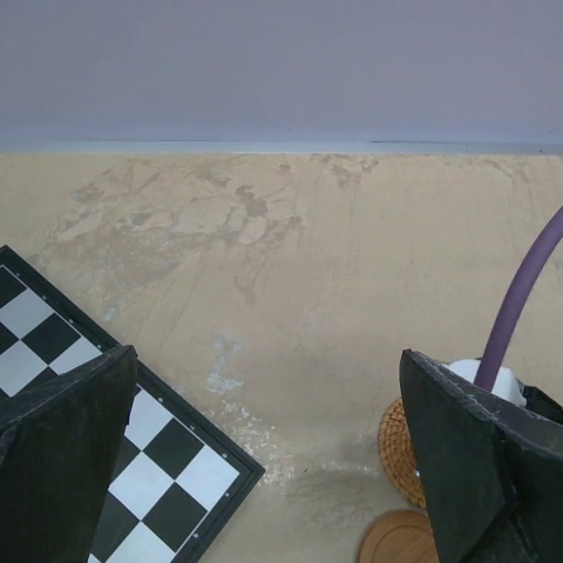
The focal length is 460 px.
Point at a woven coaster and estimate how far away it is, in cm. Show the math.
Position in the image: (395, 446)
Edges: (387, 411), (408, 500)
Span in pixels = √((408 − 387)² + (500 − 411)²) = 91 px
Actual span ≈ 7.7 cm
Depth = focal length × actual span / span in pixels = 460 × 7.7 / 91 = 38.9 cm
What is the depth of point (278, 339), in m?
0.447
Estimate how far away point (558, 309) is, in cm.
52.2
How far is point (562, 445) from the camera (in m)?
0.075
